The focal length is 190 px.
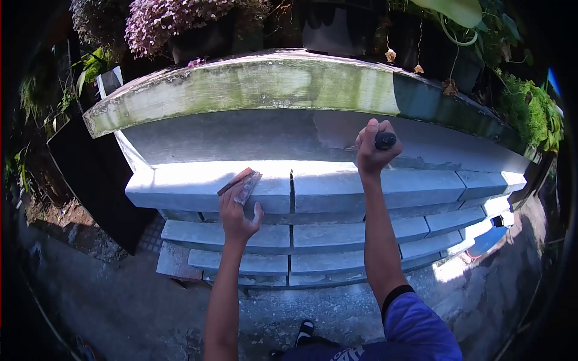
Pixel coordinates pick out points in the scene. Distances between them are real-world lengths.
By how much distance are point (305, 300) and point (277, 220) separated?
3.393 ft

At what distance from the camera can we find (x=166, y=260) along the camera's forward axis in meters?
1.078

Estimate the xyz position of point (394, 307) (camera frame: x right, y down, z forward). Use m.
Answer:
(0.187, 0.225, 0.232)

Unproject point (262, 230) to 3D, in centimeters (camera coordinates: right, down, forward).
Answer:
(-9.7, 17.7, 65.1)

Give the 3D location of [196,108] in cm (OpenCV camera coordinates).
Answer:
(-15.0, -11.9, 25.5)

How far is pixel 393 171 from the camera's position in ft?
1.528

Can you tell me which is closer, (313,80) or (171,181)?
(313,80)

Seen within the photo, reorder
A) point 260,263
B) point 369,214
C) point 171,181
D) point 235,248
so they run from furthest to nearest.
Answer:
1. point 260,263
2. point 171,181
3. point 235,248
4. point 369,214

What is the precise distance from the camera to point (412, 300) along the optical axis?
220mm

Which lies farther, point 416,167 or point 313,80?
point 416,167

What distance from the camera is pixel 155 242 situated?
1586mm

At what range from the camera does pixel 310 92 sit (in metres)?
0.244

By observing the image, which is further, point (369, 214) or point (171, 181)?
point (171, 181)

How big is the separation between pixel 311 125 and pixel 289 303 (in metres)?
1.390

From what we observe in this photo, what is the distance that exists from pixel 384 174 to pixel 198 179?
498 mm

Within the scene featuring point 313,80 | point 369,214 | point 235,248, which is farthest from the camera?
point 235,248

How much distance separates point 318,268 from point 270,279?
35.3 cm

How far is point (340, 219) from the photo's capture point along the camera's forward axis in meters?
0.652

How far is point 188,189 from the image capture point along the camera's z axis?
0.417 metres

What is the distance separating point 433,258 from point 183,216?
1.622m

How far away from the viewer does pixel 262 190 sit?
1.368ft

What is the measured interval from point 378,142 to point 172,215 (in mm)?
730

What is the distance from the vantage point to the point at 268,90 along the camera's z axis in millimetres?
242
